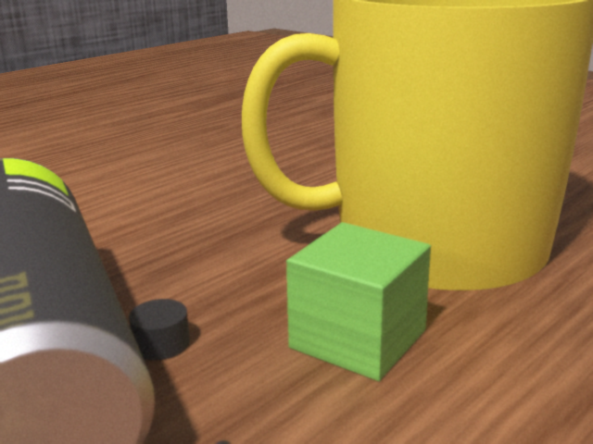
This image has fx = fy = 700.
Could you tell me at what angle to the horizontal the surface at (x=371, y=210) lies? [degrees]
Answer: 86
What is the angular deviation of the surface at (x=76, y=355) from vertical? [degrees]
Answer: 0
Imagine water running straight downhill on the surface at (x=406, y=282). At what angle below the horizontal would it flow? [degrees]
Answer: 90
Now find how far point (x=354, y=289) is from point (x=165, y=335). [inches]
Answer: 2.5
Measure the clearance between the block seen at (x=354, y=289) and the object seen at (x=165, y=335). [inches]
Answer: 1.3
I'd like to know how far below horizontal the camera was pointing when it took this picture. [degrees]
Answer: 24
